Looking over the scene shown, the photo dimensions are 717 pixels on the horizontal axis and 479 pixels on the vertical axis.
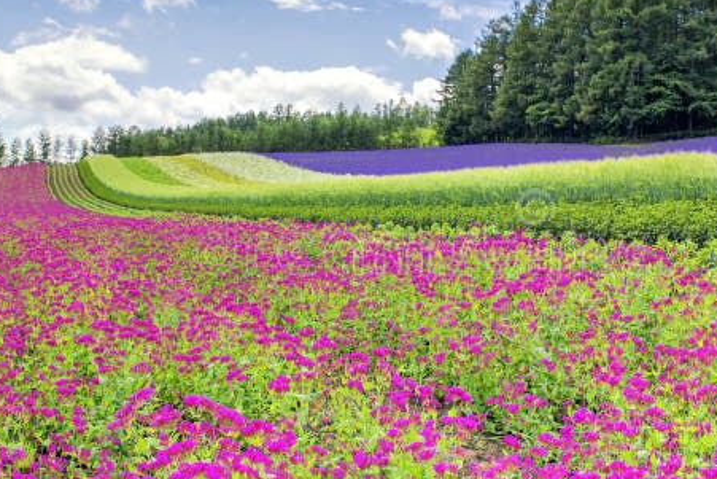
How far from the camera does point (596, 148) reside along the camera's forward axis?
4140 cm

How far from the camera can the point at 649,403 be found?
464 cm

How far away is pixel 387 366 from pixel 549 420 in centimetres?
132

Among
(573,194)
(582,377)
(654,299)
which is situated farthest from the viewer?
(573,194)

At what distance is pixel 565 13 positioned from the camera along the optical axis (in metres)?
58.2

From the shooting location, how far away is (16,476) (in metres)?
4.38

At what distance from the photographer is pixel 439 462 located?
394 centimetres

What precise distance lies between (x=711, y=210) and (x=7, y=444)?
10.1m

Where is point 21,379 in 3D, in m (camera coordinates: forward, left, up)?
(6.40, 2.82, -1.18)

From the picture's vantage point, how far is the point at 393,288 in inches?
322

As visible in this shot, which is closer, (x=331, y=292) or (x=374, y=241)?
(x=331, y=292)

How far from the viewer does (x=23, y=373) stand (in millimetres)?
6432

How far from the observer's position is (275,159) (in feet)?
202

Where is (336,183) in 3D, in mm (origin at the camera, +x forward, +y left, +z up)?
(28863, 825, 2235)

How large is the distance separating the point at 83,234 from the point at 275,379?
42.3ft

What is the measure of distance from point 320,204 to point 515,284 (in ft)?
61.6

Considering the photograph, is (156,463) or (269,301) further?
(269,301)

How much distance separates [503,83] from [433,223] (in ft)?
167

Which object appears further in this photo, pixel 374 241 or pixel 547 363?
pixel 374 241

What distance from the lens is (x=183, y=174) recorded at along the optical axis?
56.4 m

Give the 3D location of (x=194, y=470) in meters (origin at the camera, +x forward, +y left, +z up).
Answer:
(3.67, 0.80, -1.14)

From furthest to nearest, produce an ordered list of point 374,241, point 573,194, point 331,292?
1. point 573,194
2. point 374,241
3. point 331,292

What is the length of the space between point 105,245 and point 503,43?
59.7 m
